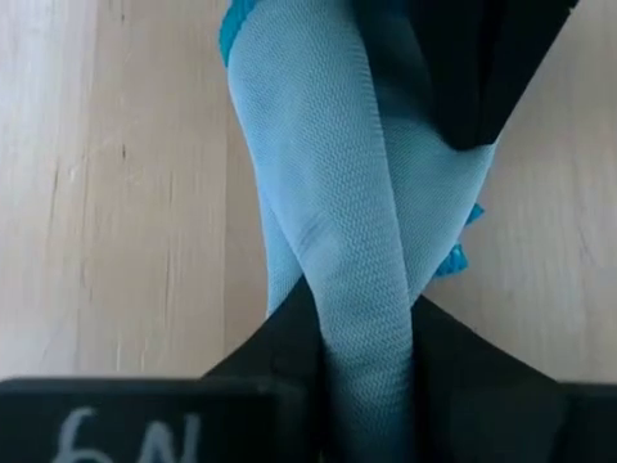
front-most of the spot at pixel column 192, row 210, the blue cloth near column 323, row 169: blue cloth near column 323, row 169
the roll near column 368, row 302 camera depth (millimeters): 77
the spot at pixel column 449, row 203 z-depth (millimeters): 96
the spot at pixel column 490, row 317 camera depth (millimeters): 95
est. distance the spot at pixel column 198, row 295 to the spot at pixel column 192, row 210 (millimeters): 22
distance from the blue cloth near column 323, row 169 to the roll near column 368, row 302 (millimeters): 28
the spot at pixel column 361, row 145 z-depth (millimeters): 86
